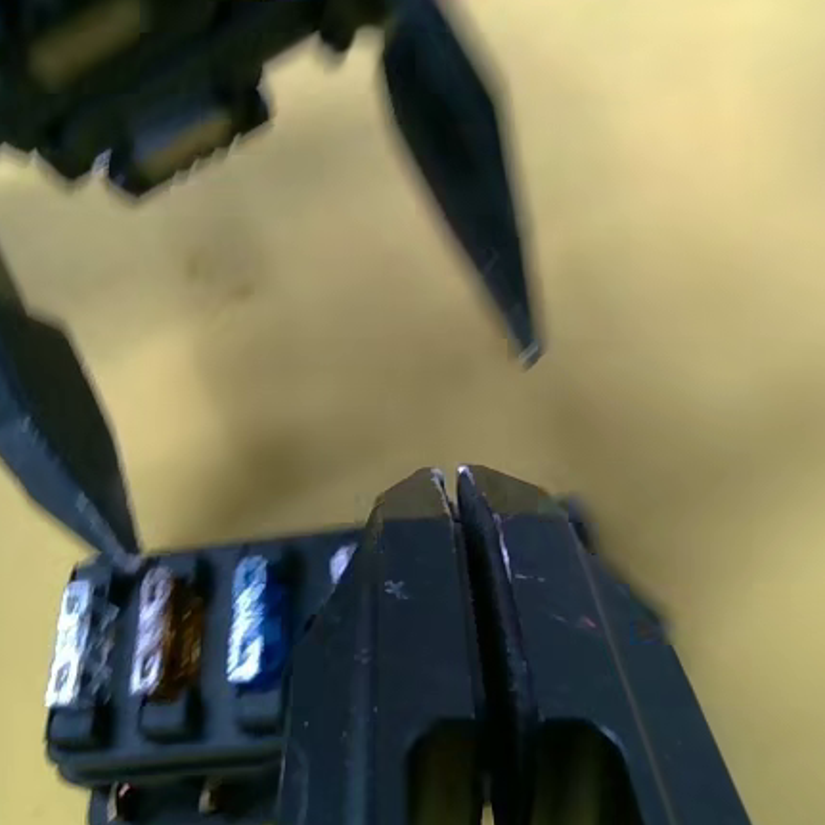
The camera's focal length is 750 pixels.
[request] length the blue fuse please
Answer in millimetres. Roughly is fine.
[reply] Approximately 22 mm.
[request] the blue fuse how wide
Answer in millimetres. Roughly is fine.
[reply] Approximately 10 mm.
